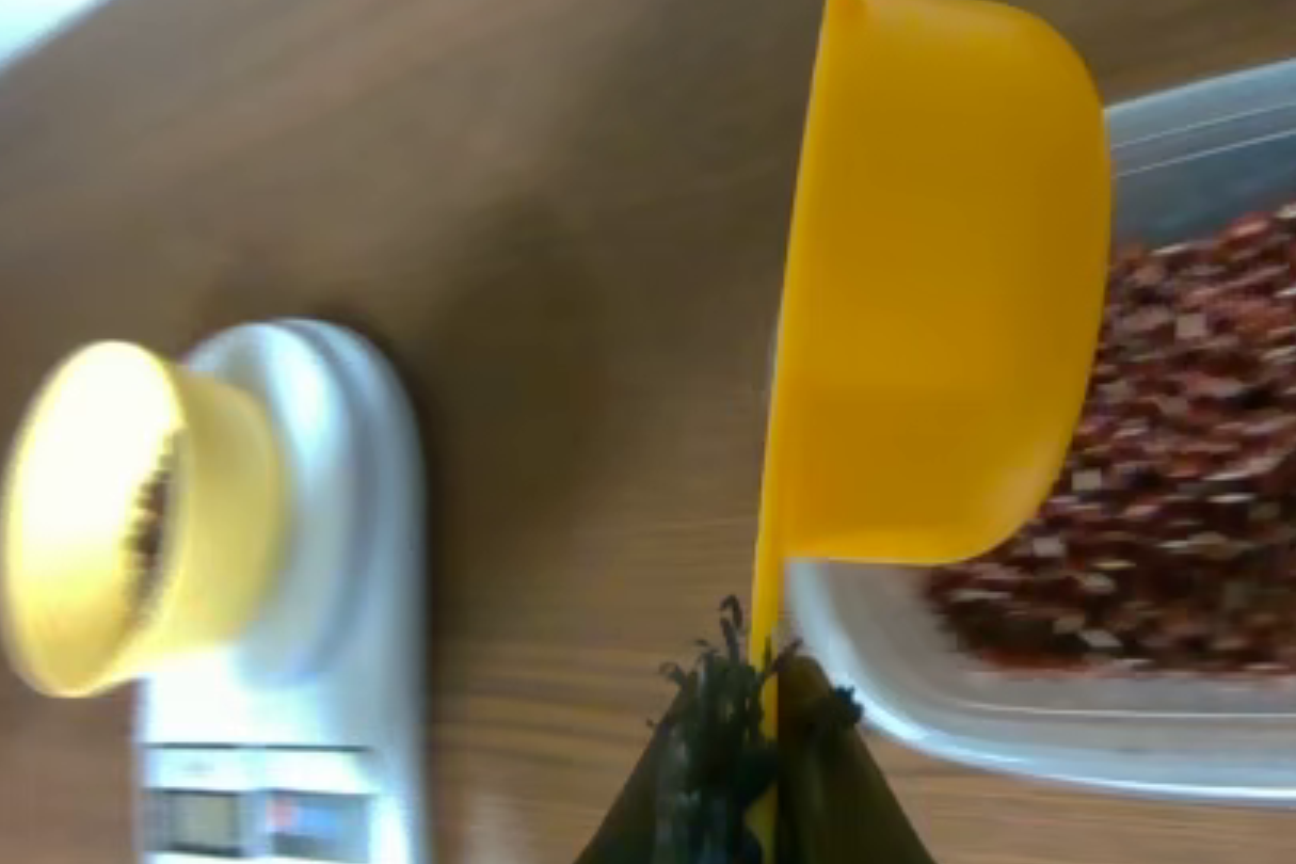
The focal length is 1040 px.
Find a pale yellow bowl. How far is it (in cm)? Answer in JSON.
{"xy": [126, 408], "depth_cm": 39.4}
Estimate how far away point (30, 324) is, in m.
0.608
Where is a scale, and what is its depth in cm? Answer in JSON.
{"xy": [276, 740], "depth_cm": 37.6}
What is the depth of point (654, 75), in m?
0.369
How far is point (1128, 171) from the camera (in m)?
0.202
